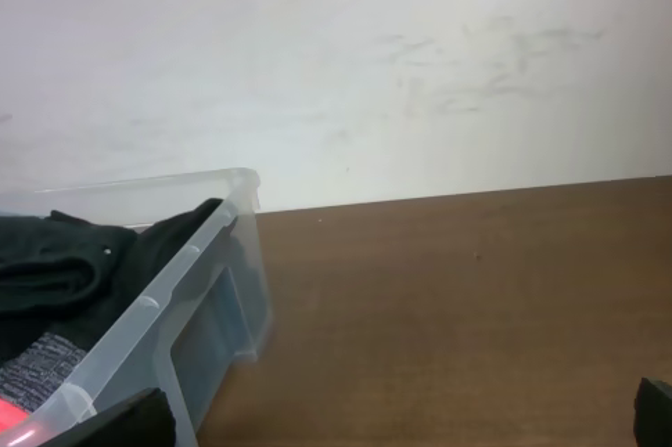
[request] Is the tool tip left of the black garment at (31, 265)?
[reply] no
[request] How far ahead of the fingertips, along the gripper's axis, is the black garment at (31, 265)?
[reply] 5.6 in
